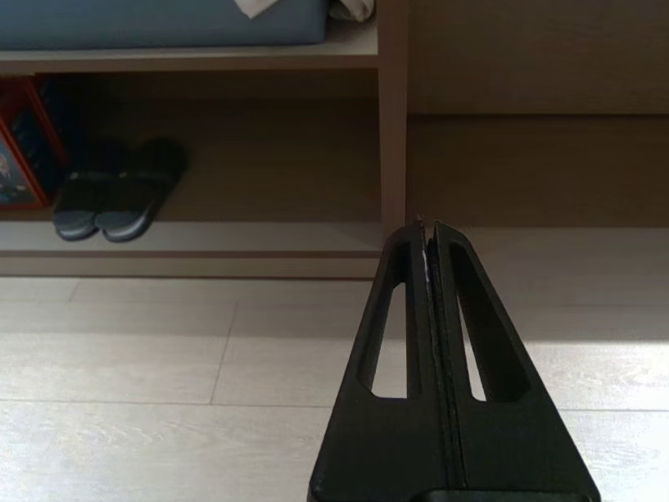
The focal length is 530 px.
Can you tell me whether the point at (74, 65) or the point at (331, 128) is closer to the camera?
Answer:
The point at (74, 65)
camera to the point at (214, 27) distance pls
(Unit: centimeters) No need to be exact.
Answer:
Approx. 68 cm
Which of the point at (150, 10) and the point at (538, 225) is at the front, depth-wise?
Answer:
The point at (150, 10)
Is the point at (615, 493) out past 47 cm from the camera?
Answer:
Yes
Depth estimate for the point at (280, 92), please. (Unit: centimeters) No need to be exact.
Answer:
Approx. 126 cm
